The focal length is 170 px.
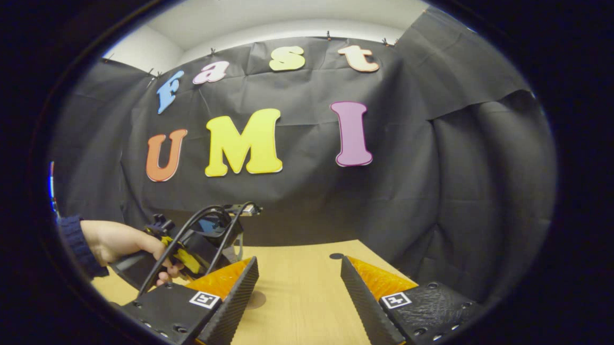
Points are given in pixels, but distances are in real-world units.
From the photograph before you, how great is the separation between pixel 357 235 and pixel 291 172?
41.7cm

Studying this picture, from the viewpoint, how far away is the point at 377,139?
66.3 centimetres

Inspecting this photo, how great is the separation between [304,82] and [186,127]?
0.67m

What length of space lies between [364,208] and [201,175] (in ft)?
2.42

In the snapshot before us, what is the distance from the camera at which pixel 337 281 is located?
0.37 meters

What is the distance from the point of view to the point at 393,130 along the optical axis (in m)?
0.66

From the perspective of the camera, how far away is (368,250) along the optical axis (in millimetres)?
556

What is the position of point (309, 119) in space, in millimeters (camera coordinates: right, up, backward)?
(14, 257, -700)

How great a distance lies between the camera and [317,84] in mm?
732

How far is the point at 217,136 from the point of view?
701mm

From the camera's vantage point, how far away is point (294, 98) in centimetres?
72.6

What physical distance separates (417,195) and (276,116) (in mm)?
736

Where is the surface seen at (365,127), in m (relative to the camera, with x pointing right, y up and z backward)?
(0.243, 0.215, -0.664)

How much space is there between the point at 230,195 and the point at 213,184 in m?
0.10

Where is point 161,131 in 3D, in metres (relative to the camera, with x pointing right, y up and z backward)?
(-0.858, 0.296, -0.704)

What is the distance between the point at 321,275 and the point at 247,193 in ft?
1.50

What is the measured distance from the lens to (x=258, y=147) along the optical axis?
693 millimetres

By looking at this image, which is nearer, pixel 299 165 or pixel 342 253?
pixel 342 253

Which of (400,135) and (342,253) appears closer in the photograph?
(342,253)

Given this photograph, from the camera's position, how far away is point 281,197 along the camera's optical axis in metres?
0.67

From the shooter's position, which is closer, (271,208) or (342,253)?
(342,253)
